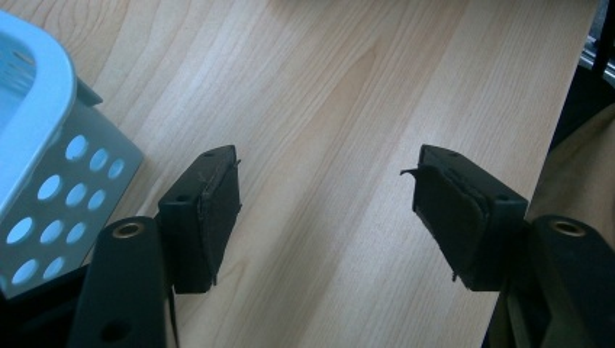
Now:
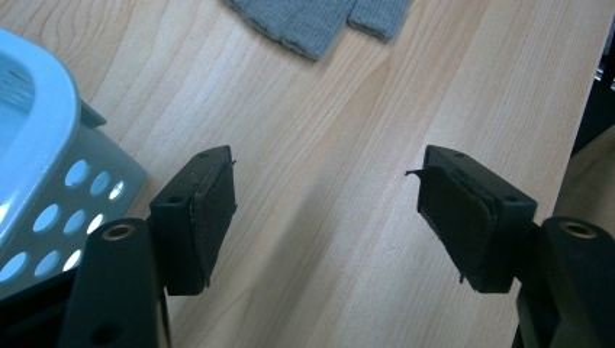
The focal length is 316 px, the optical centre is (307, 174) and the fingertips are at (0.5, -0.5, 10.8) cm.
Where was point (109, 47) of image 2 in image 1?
[108, 37]
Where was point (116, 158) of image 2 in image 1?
[114, 138]
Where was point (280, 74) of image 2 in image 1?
[270, 61]
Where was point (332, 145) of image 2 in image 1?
[320, 128]
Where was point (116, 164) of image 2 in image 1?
[114, 143]
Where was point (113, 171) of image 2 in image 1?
[111, 150]
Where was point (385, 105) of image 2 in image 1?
[371, 89]
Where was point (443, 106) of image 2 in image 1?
[428, 90]
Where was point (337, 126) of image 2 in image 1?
[324, 110]
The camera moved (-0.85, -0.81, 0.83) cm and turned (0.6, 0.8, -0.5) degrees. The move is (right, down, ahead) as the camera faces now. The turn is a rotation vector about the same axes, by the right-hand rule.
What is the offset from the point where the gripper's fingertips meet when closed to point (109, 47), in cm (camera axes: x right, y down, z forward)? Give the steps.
Same point in image 1: (108, 37)
Lens distortion: small
Without the rotation = (108, 37) rotated by (-0.6, -0.8, 0.5) degrees = (104, 38)
Shift in y = 38 - 47 = -9 px, too small to triangulate
Depth: about 16.4 cm
Right of the camera: about -10.4 cm
Down from the camera: about -6.7 cm
From the fingertips = (right, down, depth) - fingertips = (-10.4, -6.7, 16.4) - (0.5, -0.5, 10.8) = (-10.9, -6.2, 5.6) cm
Between the fingers? no
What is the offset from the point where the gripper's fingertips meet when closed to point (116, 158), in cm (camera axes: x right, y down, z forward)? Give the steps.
Same point in image 1: (114, 138)
Lens distortion: small
Without the rotation = (114, 138) rotated by (-0.6, -0.8, 0.5) degrees = (108, 139)
Shift in y = 139 - 158 = -19 px
Pixels from centre = 139 - 174 = -35 px
Depth = (focal length * move down - pixels from centre * move ahead) / shift = (316 * (-0.81) - (-35) * 0.83) / (-19) = (-255.96 - (-29.05)) / (-19) = -226.91 / (-19) = 11.9 cm
Right of the camera = (x - centre x) * depth / focal length = (116 - 307) * 11.9 / 316 = -7.2 cm
Down from the camera = (y - centre y) * depth / focal length = (158 - 174) * 11.9 / 316 = -0.6 cm
From the fingertips = (right, down, depth) - fingertips = (-7.2, -0.6, 11.9) - (0.5, -0.5, 10.8) = (-7.7, -0.1, 1.1) cm
Between the fingers? no
